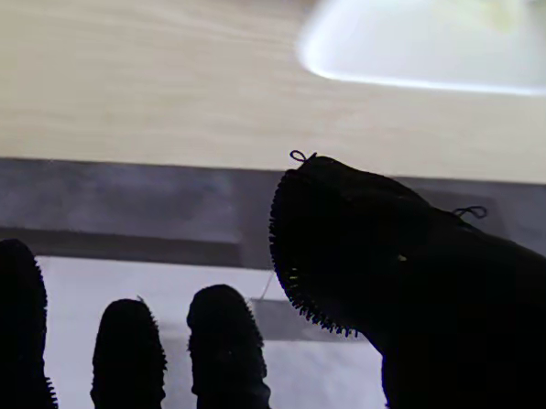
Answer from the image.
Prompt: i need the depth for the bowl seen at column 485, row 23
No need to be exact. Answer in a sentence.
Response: Relative to the camera, the bowl seen at column 485, row 23 sits at a depth of 29 centimetres.

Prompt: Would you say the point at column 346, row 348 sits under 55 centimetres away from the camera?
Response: Yes

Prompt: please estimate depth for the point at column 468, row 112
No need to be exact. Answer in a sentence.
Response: From where the picture was taken, the point at column 468, row 112 is about 44 centimetres away.

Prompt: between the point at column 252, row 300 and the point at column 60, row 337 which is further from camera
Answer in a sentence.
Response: Out of the point at column 252, row 300 and the point at column 60, row 337, the one further from the camera is the point at column 252, row 300.

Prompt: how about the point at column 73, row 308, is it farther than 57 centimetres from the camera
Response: No

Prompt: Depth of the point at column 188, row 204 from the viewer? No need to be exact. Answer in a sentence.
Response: Looking through the camera, the point at column 188, row 204 is about 43 centimetres away.

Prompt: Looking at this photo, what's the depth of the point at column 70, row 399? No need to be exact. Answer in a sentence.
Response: Seen from the camera, the point at column 70, row 399 lies at a depth of 32 centimetres.

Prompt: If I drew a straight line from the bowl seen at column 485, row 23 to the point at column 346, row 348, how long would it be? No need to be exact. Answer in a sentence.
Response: Taking depth into account, the bowl seen at column 485, row 23 and the point at column 346, row 348 are 26 centimetres apart.

